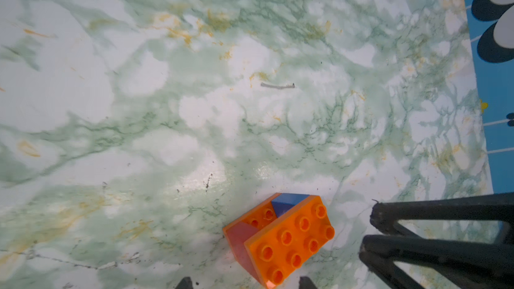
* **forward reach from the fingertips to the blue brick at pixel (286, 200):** 8cm
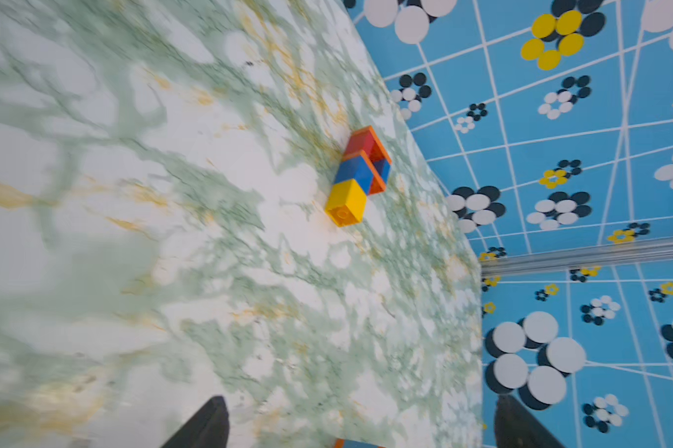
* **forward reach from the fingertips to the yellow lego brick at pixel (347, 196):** 29cm
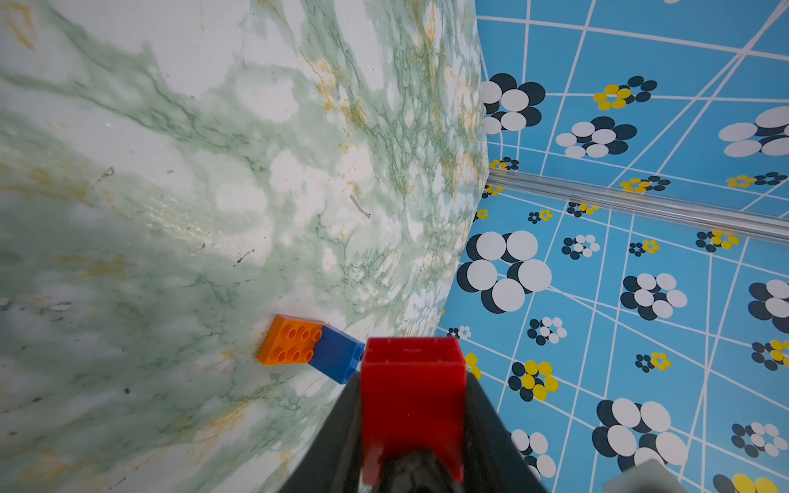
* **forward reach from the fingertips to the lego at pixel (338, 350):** 11cm
